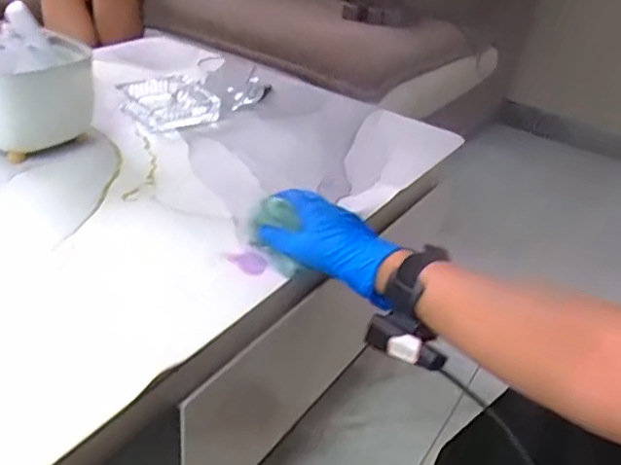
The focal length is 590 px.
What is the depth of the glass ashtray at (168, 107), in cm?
92.3
